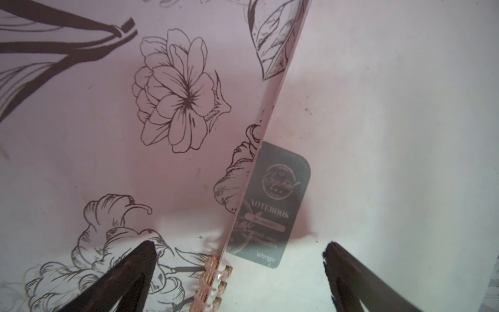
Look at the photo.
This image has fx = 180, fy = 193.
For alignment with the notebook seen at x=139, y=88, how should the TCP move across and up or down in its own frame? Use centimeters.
5.7 cm left, then 7.4 cm up
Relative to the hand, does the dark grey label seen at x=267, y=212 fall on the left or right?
right
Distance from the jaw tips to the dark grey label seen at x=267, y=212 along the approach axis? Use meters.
around 0.015 m
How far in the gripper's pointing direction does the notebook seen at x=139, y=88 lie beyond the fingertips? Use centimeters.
around 4.0 cm
